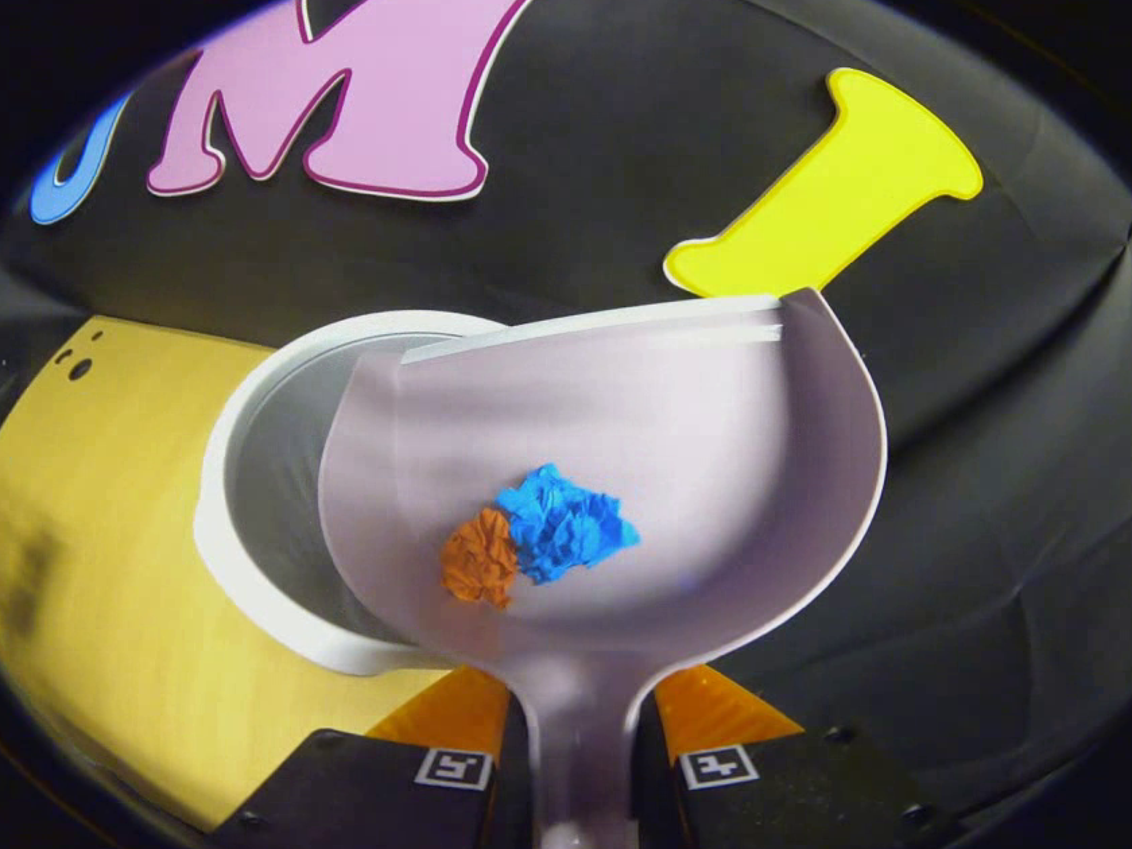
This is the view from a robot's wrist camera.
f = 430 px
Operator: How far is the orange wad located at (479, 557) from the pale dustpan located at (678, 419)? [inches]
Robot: 3.9 in
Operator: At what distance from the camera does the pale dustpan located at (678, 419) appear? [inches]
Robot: 6.6 in
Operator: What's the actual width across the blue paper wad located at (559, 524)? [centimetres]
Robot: 4.2 cm
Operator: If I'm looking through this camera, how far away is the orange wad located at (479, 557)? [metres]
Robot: 0.163 m
